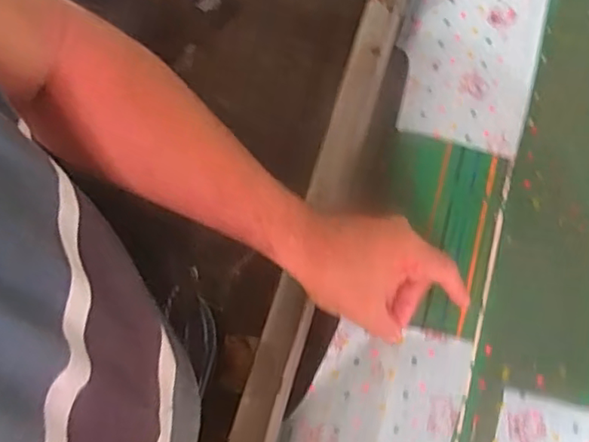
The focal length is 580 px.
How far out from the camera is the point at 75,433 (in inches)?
12.70

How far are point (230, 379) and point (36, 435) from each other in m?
1.08

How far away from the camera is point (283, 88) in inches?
72.97

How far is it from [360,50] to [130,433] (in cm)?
42.4

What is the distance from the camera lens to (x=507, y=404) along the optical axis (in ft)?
1.59

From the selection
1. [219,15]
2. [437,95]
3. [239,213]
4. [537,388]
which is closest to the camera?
[239,213]

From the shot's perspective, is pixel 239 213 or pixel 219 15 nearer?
pixel 239 213

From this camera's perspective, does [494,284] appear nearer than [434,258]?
No

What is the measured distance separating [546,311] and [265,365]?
255 mm

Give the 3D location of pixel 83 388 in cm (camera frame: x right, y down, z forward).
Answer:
(-10.6, 8.5, 32.4)

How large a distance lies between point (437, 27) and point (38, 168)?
44.3cm

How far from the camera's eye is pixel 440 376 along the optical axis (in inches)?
19.66

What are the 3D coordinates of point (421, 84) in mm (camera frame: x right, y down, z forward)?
(137, -145, 599)

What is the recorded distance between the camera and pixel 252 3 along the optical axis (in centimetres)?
173.9

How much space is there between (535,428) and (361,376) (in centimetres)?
15.4

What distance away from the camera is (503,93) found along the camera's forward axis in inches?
22.51

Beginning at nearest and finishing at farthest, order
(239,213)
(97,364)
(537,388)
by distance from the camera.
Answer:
1. (97,364)
2. (239,213)
3. (537,388)

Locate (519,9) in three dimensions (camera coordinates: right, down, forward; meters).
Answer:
(0.246, -0.231, 0.595)

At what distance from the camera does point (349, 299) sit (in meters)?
0.46

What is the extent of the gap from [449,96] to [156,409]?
396 mm

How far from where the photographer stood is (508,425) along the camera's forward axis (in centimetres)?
48.2

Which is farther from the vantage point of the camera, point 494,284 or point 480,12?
point 480,12

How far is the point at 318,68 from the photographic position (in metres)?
1.80
